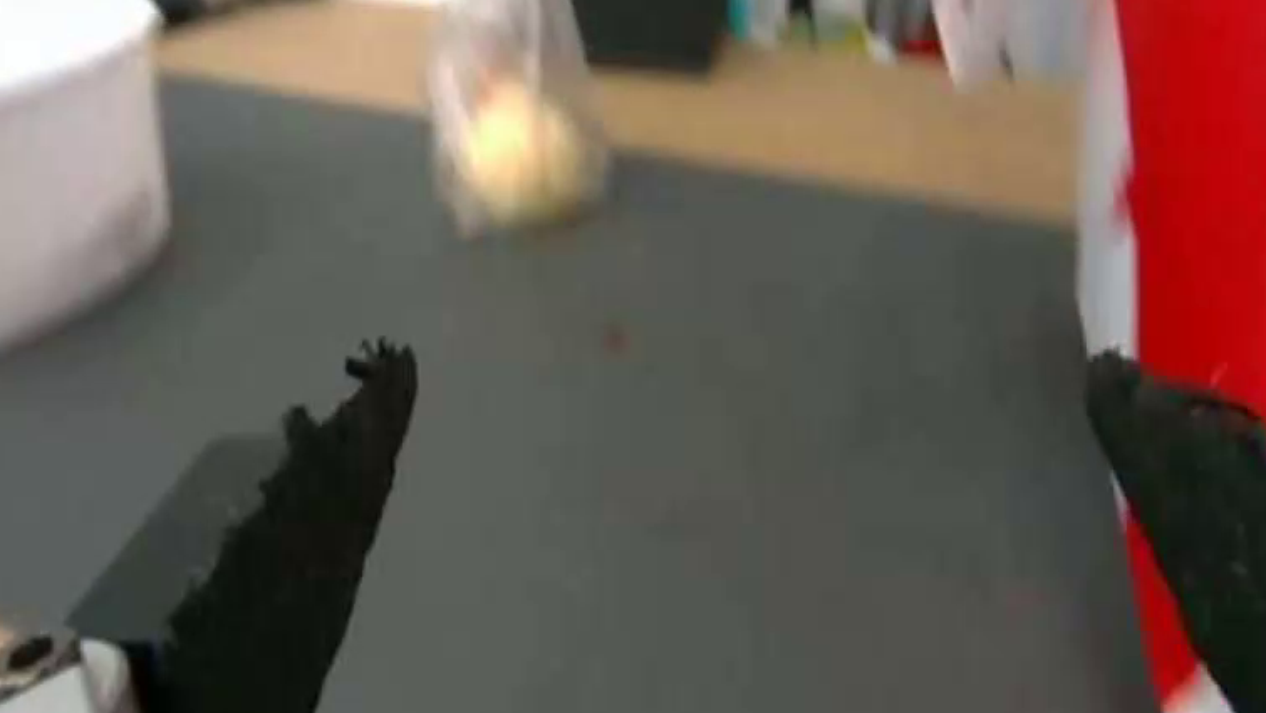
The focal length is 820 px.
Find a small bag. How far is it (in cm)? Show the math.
Position in the image: (518, 143)
Edges: (431, 84), (583, 50)
Apparent size = sqrt((583 - 431)^2 + (84 - 50)^2) = 156 px
Physical size ≈ 9.1 cm
Depth = focal length * physical size / apparent size = 820 * 9.1 / 156 = 47.8 cm
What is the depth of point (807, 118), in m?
0.661
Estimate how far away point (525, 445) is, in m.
0.376
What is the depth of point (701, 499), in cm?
35.5
